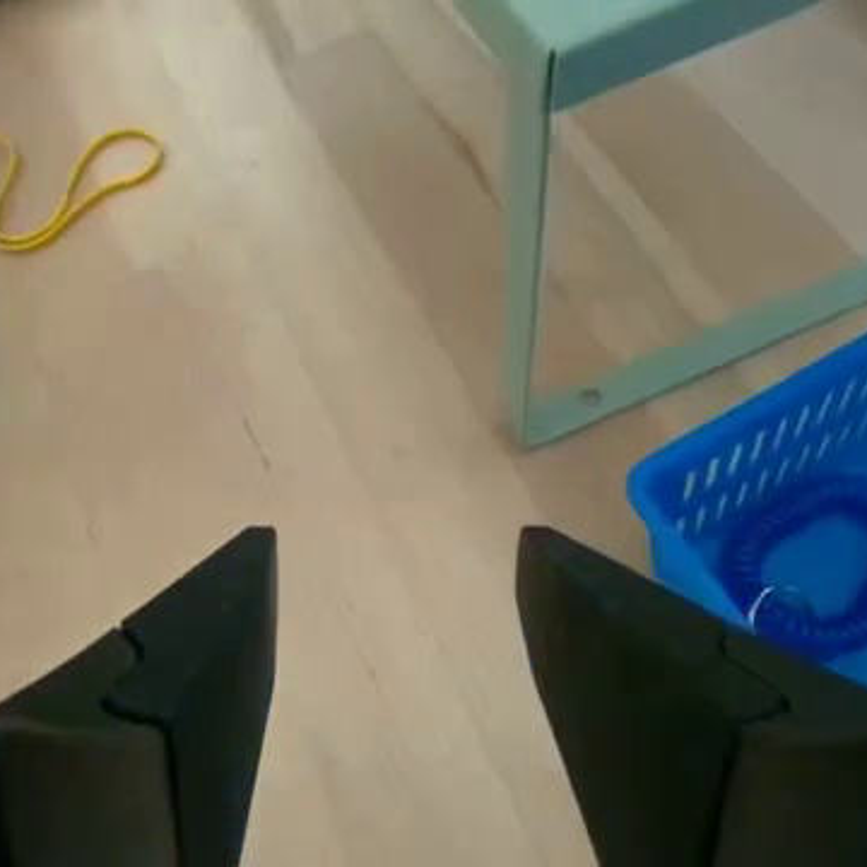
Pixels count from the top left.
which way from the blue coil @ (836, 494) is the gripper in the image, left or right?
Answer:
left
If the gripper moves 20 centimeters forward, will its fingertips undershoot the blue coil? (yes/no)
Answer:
No
